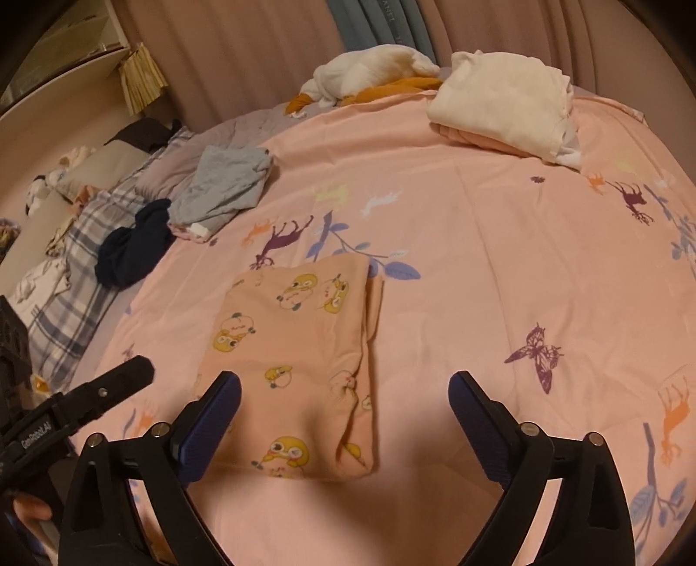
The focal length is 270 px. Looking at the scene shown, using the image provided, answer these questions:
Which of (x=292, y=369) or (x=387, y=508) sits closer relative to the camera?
(x=387, y=508)

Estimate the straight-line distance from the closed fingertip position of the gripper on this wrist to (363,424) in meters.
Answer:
0.065

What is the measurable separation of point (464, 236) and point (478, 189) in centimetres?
10.5

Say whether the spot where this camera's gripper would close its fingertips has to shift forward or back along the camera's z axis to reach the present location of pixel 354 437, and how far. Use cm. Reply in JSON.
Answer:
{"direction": "forward", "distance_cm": 3.6}

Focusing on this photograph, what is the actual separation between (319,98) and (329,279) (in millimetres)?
957

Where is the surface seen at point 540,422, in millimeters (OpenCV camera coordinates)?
(136, 87, 137)

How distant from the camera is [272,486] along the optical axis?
0.561ft

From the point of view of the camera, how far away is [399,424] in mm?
174

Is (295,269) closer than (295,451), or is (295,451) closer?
(295,451)

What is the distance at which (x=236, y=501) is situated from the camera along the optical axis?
166 millimetres

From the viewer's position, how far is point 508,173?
31.8cm

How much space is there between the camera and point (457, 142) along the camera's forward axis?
411 millimetres

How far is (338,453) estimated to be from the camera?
156 mm

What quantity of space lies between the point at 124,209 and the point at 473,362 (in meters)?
1.018

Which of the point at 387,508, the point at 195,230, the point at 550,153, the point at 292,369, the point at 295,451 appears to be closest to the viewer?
the point at 387,508

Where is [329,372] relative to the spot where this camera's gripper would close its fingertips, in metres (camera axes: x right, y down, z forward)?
(-0.015, 0.018, 0.062)

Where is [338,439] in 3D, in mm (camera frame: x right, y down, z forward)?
(-6, 93, 159)

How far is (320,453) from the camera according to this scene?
0.159m

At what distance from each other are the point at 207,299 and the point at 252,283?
0.373 ft

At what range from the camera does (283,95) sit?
1001 millimetres

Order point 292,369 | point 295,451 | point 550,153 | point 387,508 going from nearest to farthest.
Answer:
point 387,508 < point 295,451 < point 292,369 < point 550,153

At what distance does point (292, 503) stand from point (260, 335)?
153mm

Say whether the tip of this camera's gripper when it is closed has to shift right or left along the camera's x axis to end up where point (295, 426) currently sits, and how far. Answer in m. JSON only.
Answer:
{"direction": "left", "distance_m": 0.039}

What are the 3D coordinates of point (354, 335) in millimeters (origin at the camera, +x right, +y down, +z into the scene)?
(5, 28, 202)

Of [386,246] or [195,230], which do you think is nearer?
[386,246]

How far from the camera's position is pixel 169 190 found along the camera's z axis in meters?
0.657

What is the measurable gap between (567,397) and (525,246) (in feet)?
0.537
